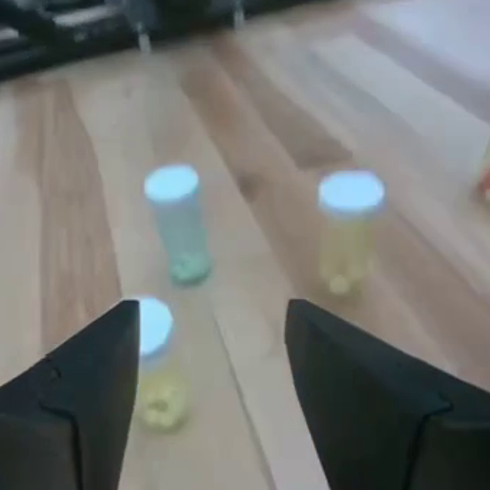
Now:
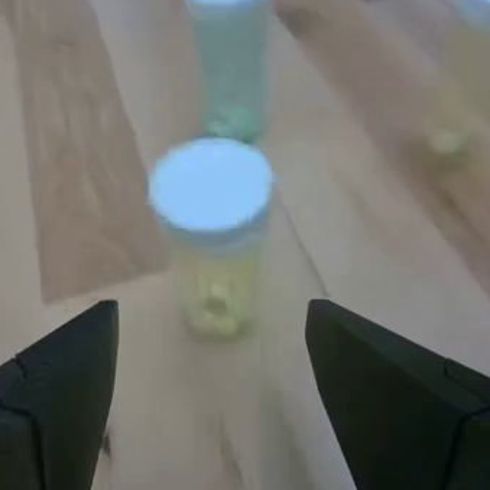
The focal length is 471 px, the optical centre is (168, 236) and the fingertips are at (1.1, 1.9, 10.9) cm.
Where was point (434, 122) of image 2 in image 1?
[330, 269]
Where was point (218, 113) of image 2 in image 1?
[179, 260]
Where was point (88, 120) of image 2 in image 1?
[86, 258]
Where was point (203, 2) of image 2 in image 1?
[156, 196]
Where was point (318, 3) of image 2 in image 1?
[265, 169]
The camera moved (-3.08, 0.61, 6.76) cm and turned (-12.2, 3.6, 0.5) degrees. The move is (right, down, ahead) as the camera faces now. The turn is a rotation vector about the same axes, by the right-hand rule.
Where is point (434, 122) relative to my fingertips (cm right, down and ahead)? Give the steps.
Match in image 1: (330, 269)
Lens distortion: small
With the camera's turn undone = (330, 269) rotated by (12.2, -3.6, -0.5) degrees = (298, 167)
Parallax in x = 298 - 434 = -136 px
Pixels from centre = 298 - 168 = 130 px
Depth = (focal length * move right - pixels from centre * move ahead) / parallax = (471 * (-3.08) - 130 * 6.76) / (-136) = (-1450.68 - 878.8) / (-136) = -2329.48 / (-136) = 17.1 cm
Right of the camera ~ 9.8 cm
Down from the camera ~ -4.2 cm
From the fingertips = (right, down, depth) - fingertips = (9.8, -4.2, 17.1) - (1.1, 1.9, 10.9) = (8.7, -6.1, 6.2) cm
Between the fingers? no
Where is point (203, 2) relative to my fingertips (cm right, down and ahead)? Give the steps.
Match in image 1: (156, 196)
Lens distortion: small
With the camera's turn undone = (156, 196) rotated by (12.2, -3.6, -0.5) degrees = (124, 91)
Parallax in y = 91 - 2 = 89 px
Pixels from centre = 91 - 236 = -145 px
Depth = (focal length * move down - pixels from centre * move ahead) / parallax = (471 * 0.61 - (-145) * 6.76) / 89 = (287.31 - (-980.2)) / 89 = 1267.51 / 89 = 14.2 cm
Right of the camera = (x - centre x) * depth / focal length = (203 - 168) * 14.2 / 471 = 1.1 cm
Down from the camera = (y - centre y) * depth / focal length = (2 - 236) * 14.2 / 471 = -7.1 cm
From the fingertips = (right, down, depth) - fingertips = (1.1, -7.1, 14.2) - (1.1, 1.9, 10.9) = (0.0, -9.0, 3.3) cm
Between the fingers? no
